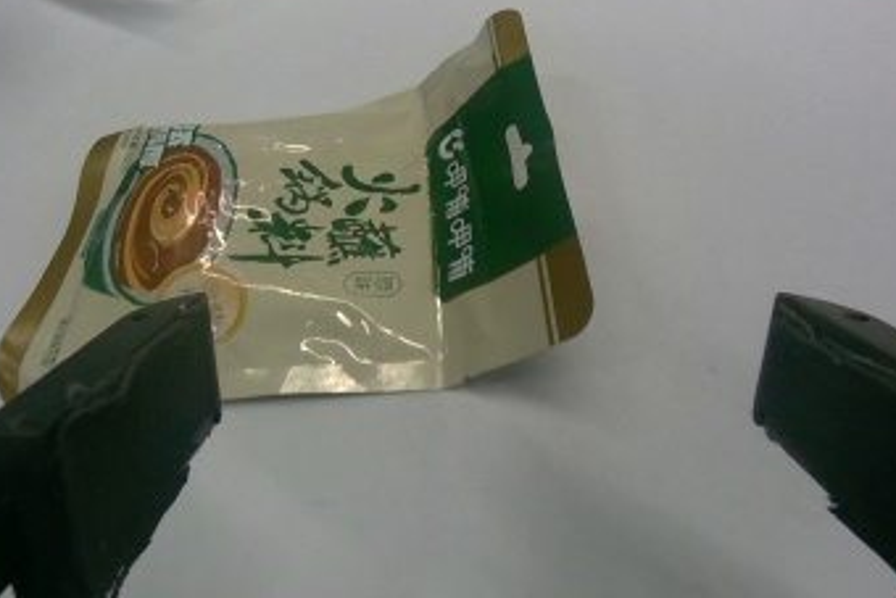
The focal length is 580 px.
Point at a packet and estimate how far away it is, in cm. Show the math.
Position in the image: (364, 227)
Edges: (1, 349), (559, 172)
Size in the image = sqrt((559 - 1)**2 + (349 - 172)**2) = 585 px
Actual size ~ 17.4 cm
Depth = focal length * actual size / size in the image = 580 * 17.4 / 585 = 17.3 cm
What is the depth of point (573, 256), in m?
0.142
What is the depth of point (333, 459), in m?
0.149
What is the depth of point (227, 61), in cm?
27.5
